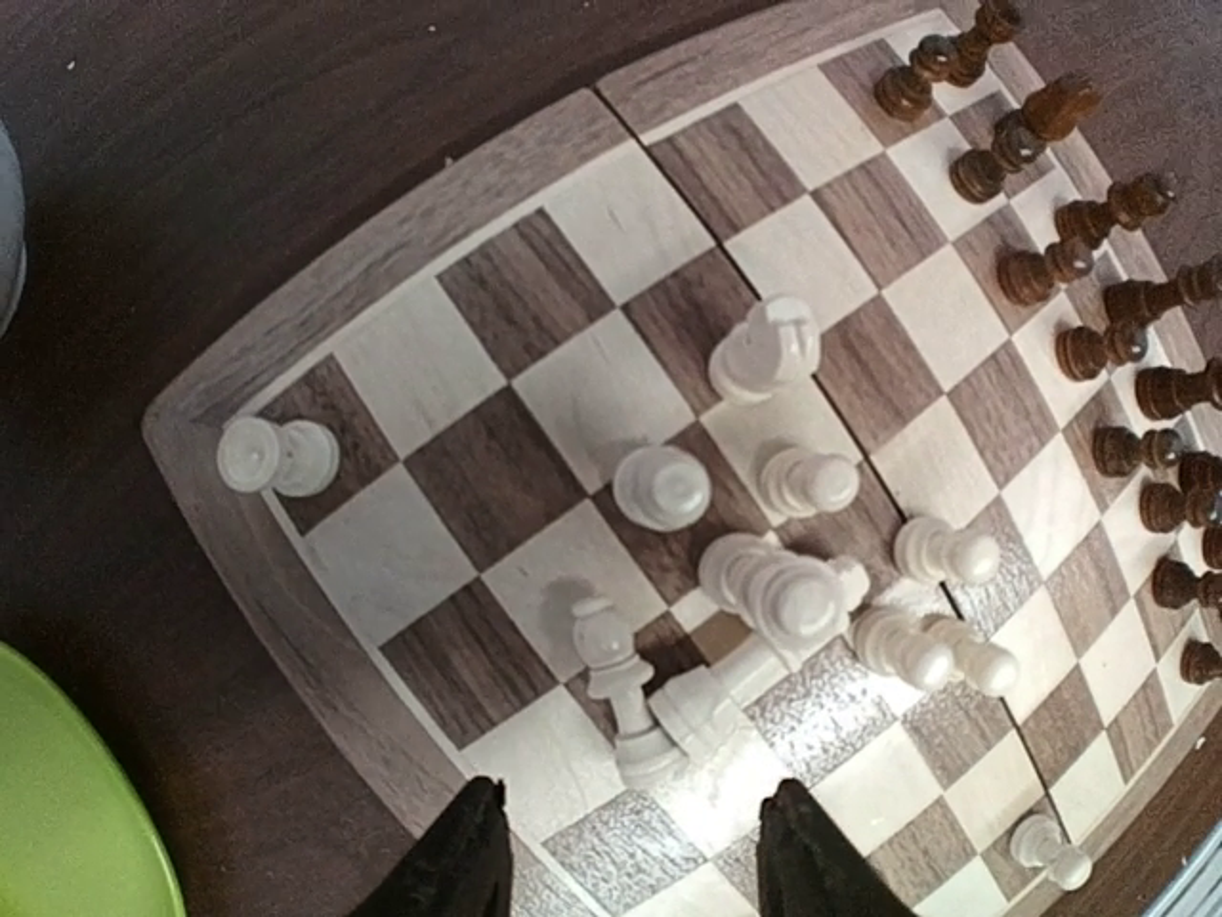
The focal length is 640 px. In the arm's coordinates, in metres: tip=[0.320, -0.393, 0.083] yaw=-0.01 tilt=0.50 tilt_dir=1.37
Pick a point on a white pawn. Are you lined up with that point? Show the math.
White pawn: pixel (291, 459)
Spot straight below the gripper: (618, 740)
Error right in the image ≈ -0.065 m
Error up in the image ≈ 0.057 m
Image right, in the arm's axes = (cos(yaw), sin(yaw)) = (cos(-0.01), sin(-0.01)) = (1.000, -0.010)
Image up, in the arm's axes = (-sin(yaw), cos(yaw)) = (0.010, 1.000)
Move = error right × image right + error up × image up = -0.065 × (1.000, -0.010) + 0.057 × (0.010, 1.000) = (-0.064, 0.058) m
Goal = tip + move = (0.320, -0.393) + (-0.064, 0.058) = (0.256, -0.335) m
Length of the move = √((-0.064)² + 0.058²) = 0.086 m
Lined up (within 0.02 m)? 0.086 ≥ 0.02, so no
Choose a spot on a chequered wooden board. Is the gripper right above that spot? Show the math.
Chequered wooden board: pixel (485, 396)
Spot straight below the gripper: (618, 740)
Error right in the image ≈ -0.029 m
Error up in the image ≈ 0.074 m
Image right, in the arm's axes = (cos(yaw), sin(yaw)) = (cos(-0.01), sin(-0.01)) = (1.000, -0.010)
Image up, in the arm's axes = (-sin(yaw), cos(yaw)) = (0.010, 1.000)
Move = error right × image right + error up × image up = -0.029 × (1.000, -0.010) + 0.074 × (0.010, 1.000) = (-0.028, 0.074) m
Goal = tip + move = (0.320, -0.393) + (-0.028, 0.074) = (0.292, -0.319) m
Length of the move = √((-0.028)² + 0.074²) = 0.079 m
Lined up (within 0.02 m)? 0.079 ≥ 0.02, so no
